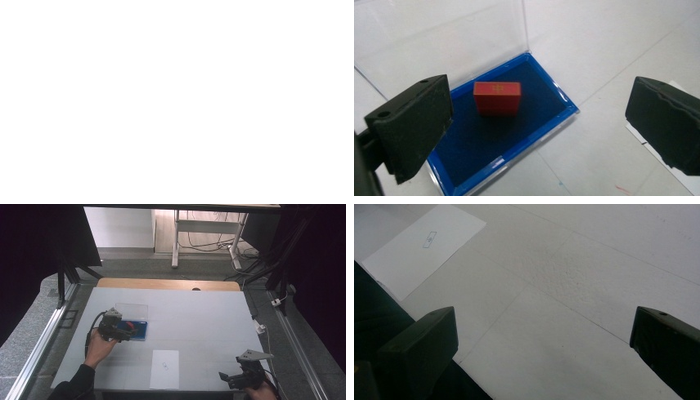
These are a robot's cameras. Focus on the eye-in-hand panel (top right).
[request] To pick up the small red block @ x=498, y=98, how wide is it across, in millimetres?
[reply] Around 33 millimetres
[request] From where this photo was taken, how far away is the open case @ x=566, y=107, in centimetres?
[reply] Around 17.1 centimetres
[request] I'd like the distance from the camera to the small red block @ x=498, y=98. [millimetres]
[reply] Around 130 millimetres
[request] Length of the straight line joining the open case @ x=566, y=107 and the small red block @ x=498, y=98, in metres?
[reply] Around 0.072 metres
